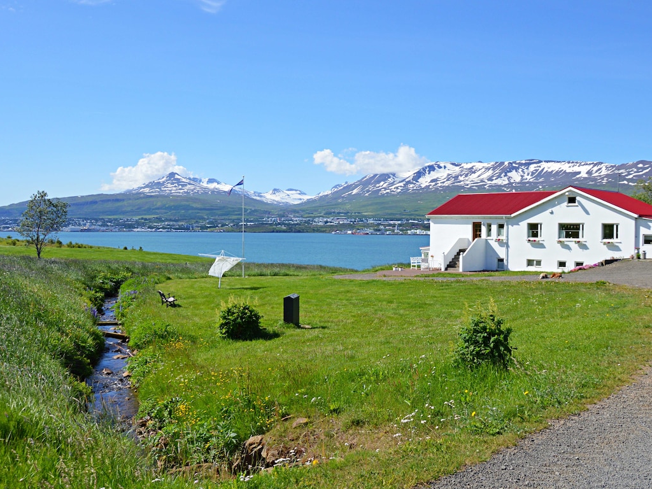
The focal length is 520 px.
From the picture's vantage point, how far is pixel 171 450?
859cm

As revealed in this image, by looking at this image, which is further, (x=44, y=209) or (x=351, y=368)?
(x=44, y=209)

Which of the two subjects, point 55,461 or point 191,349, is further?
point 191,349

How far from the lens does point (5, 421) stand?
622 centimetres

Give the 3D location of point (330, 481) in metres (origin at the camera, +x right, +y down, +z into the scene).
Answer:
(0.05, 2.75, 6.09)

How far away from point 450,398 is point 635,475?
328 cm

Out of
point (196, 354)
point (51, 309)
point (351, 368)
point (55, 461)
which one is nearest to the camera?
point (55, 461)

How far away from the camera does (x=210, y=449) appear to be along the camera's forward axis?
8.65m

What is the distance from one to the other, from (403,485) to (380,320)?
1304 centimetres

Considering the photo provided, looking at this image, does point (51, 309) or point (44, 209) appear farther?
point (44, 209)

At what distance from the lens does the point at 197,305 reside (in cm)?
2399

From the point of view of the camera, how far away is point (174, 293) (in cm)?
2868

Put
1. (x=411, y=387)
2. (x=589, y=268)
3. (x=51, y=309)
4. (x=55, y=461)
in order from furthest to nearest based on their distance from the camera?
1. (x=589, y=268)
2. (x=51, y=309)
3. (x=411, y=387)
4. (x=55, y=461)

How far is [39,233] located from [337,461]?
5554 cm

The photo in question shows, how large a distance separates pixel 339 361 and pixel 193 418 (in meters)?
3.94

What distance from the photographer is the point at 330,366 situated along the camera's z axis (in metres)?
11.8

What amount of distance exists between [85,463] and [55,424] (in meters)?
1.32

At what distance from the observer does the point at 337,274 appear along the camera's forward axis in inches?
1569

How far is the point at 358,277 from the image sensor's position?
35.5 metres

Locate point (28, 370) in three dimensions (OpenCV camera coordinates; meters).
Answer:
(-5.60, 2.38, 9.73)

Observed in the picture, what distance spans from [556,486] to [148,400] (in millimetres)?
8566

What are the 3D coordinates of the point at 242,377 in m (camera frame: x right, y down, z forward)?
(-1.80, 2.87, 11.29)

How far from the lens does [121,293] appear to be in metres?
30.6
